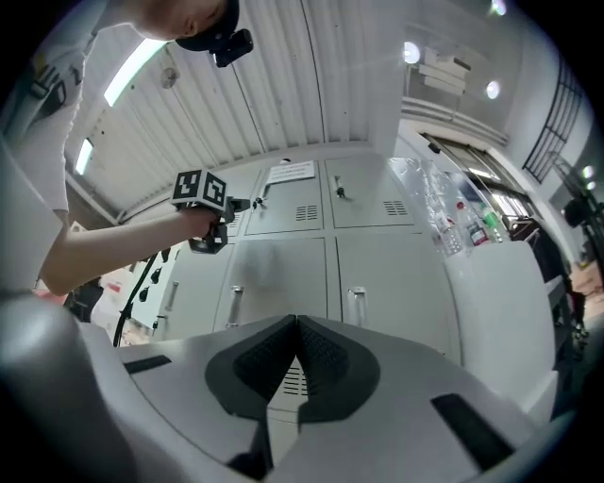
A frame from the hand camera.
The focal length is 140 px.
how much further back is pixel (187,162) compared to pixel (404,227)
Report lengths in centimetres. Return JSON.
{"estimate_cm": 119.1}

Which lies at the greater depth: pixel (216,268) or pixel (310,283)? Return JSON.
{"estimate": "pixel (216,268)"}

what's the gap in depth from pixel (366,339) to pixel (253,248)
Report lengths in centimetres. Return JSON.
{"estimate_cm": 35.0}

How far off is pixel (227,129) from whoever took this picture in centimetres? Return JSON.
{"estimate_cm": 126.1}

